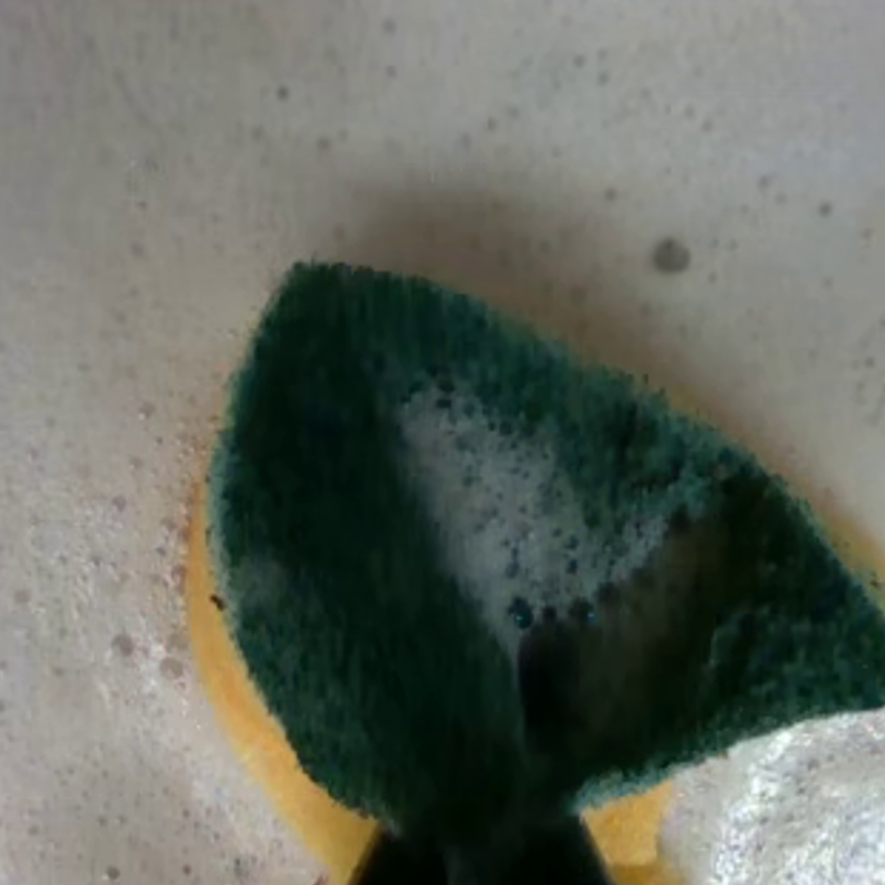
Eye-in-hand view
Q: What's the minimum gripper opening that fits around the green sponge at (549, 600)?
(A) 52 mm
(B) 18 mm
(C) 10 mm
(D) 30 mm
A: A
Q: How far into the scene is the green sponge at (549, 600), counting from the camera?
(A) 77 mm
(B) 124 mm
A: A
